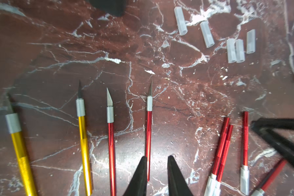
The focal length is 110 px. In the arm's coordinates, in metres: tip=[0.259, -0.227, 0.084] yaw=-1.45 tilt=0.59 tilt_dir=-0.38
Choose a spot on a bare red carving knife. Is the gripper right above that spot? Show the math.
Bare red carving knife: at (148, 132)
Where the gripper would land: (142, 136)
Offset right in the picture: about 0.010 m
Offset up in the picture: about 0.004 m
Picture right, in the arm's axes = (cos(yaw), sin(yaw)) = (cos(-1.45), sin(-1.45)) = (0.121, -0.993)
Picture up, in the arm's axes = (-sin(yaw), cos(yaw)) = (0.993, 0.121)
Move = offset right * picture right + offset up * picture up = 0.010 * (0.121, -0.993) + 0.004 * (0.993, 0.121) = (0.005, -0.009) m
Goal = tip + move = (0.259, -0.227) + (0.005, -0.009) = (0.264, -0.236) m
Length of the move = sqrt(0.005^2 + (-0.009)^2) = 0.010 m
Lined up (within 0.02 m)? 0.010 < 0.02, so yes
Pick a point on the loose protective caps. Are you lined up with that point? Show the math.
Loose protective caps: at (240, 51)
Where the gripper would land: (142, 136)
Offset right in the picture: about 0.183 m
Offset up in the picture: about 0.137 m
Picture right, in the arm's axes = (cos(yaw), sin(yaw)) = (cos(-1.45), sin(-1.45)) = (0.121, -0.993)
Picture up, in the arm's axes = (-sin(yaw), cos(yaw)) = (0.993, 0.121)
Move = offset right * picture right + offset up * picture up = 0.183 * (0.121, -0.993) + 0.137 * (0.993, 0.121) = (0.158, -0.165) m
Goal = tip + move = (0.259, -0.227) + (0.158, -0.165) = (0.417, -0.392) m
Length of the move = sqrt(0.158^2 + (-0.165)^2) = 0.228 m
Lined up (within 0.02 m)? 0.228 >= 0.02, so no
